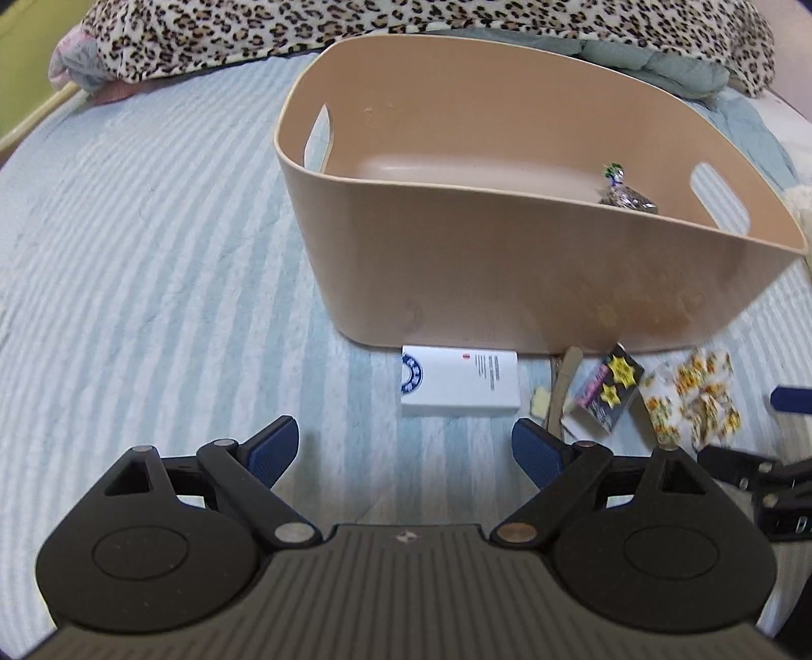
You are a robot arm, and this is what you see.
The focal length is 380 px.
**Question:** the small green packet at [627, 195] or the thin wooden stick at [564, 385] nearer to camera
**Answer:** thin wooden stick

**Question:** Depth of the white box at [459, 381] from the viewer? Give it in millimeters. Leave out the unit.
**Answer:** 181

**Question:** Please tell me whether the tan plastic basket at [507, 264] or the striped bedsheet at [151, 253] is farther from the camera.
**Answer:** striped bedsheet

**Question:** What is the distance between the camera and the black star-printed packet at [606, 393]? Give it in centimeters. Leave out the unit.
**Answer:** 16.6

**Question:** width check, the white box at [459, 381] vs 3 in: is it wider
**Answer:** nope

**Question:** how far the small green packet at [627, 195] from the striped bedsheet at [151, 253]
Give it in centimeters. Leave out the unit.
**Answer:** 37.9

